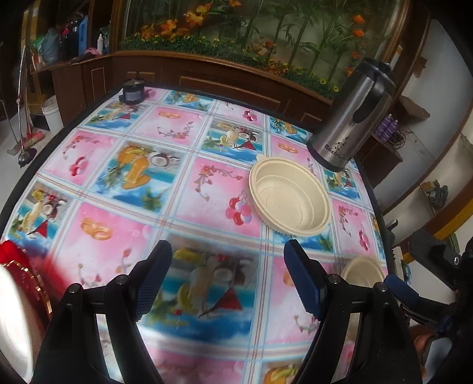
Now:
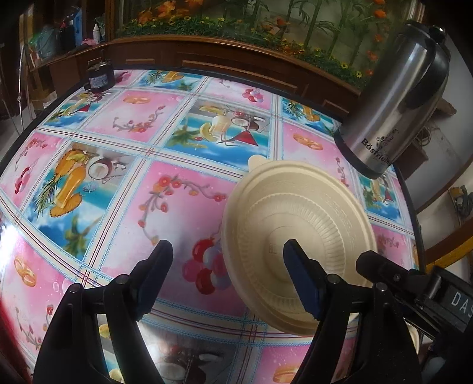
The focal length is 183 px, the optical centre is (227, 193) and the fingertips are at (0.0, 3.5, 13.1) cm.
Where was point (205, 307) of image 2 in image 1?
[240, 232]
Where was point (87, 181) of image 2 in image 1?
[151, 167]
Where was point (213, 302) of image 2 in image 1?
[243, 229]
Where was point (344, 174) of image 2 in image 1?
[312, 168]
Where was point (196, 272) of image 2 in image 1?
[233, 213]
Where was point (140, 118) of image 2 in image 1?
[178, 129]
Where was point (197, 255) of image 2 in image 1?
[232, 205]
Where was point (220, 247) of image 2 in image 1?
[243, 201]
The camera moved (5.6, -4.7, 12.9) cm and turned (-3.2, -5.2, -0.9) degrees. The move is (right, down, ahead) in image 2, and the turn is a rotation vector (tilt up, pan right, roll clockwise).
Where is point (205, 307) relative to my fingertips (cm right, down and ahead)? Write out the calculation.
Match in image 1: (240, 232)
Lens distortion: too large to triangulate
Depth ≈ 11.9 cm
Right of the camera ≈ -1.6 cm
Down from the camera ≈ 8.7 cm
Offset = (right, down, depth) - fingertips = (-1.6, 8.7, 11.9) - (0.0, 3.5, 13.1) = (-1.6, 5.2, -1.2) cm
Between the fingers? no
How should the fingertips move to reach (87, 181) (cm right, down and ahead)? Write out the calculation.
Match in image 1: (151, 167)
Lens distortion: too large to triangulate
Depth ≈ 15.6 cm
Right of the camera ≈ -15.3 cm
Down from the camera ≈ -1.3 cm
Offset = (right, down, depth) - fingertips = (-15.3, -1.3, 15.6) - (0.0, 3.5, 13.1) = (-15.3, -4.8, 2.5) cm
Between the fingers? no
